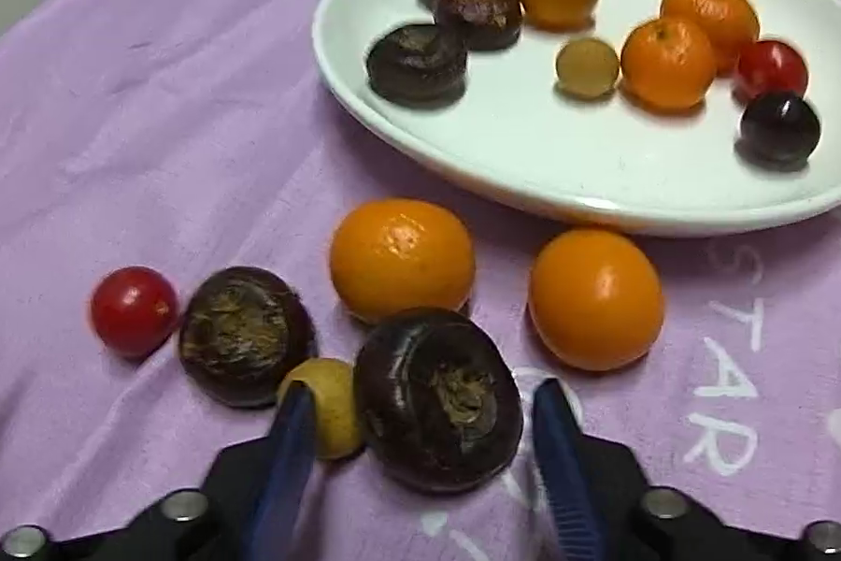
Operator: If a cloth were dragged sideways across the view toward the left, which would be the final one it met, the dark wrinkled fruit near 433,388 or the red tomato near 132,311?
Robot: the red tomato
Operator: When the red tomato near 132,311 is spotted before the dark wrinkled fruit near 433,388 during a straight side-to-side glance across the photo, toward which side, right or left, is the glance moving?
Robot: right
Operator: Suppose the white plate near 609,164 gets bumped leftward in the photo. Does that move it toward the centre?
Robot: yes
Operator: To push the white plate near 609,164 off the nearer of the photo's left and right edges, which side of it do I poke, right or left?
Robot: left
